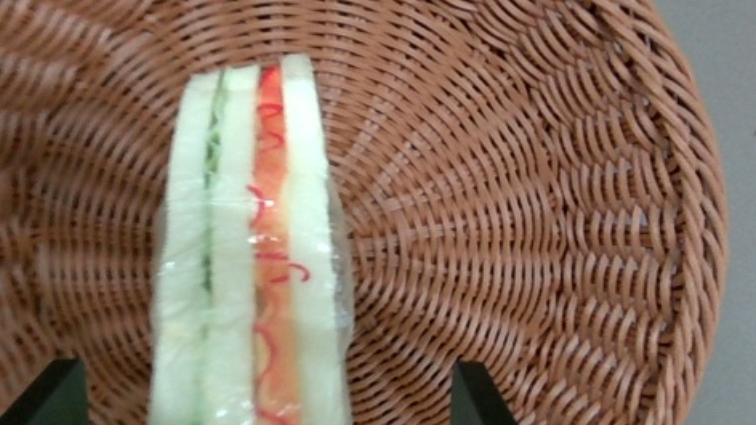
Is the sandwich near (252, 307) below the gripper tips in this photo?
no
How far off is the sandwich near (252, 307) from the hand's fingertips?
roughly 2 centimeters
